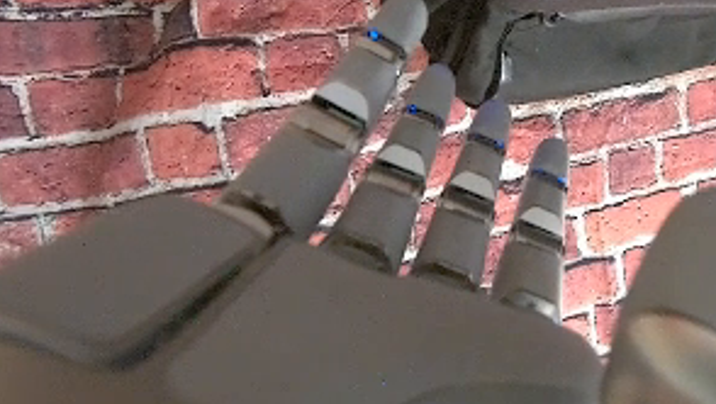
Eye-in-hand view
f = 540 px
which farther the point at x=463, y=13 or the point at x=49, y=159 = The point at x=49, y=159
distance from camera to the point at x=57, y=93 = 0.728 m
the point at x=590, y=242 / the point at x=57, y=93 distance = 0.675 m
dist the point at x=578, y=88 to the point at x=118, y=66 = 0.564 m
the point at x=118, y=66 range from camera = 0.728 m
depth to the point at x=590, y=242 = 0.723 m
point-to-point distance the point at x=261, y=120–the point at x=463, y=13 = 0.397 m
